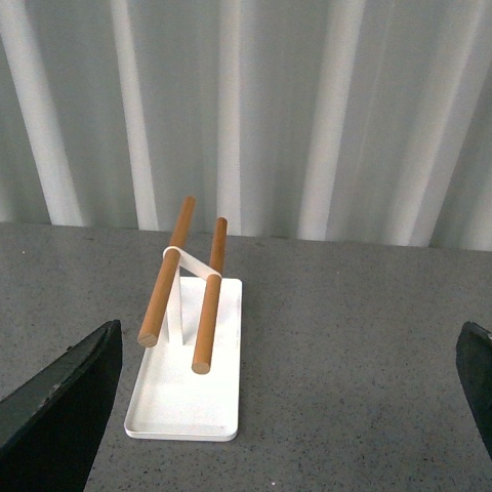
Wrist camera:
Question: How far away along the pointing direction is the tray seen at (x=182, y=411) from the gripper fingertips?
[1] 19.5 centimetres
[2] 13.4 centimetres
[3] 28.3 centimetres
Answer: [1]

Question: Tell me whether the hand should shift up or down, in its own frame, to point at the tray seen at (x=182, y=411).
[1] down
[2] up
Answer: [1]

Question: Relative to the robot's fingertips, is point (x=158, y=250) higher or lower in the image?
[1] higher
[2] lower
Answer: [1]

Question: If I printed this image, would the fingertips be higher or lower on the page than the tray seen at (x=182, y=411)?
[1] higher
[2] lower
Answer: [1]

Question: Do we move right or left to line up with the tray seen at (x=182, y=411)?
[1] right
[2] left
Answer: [2]

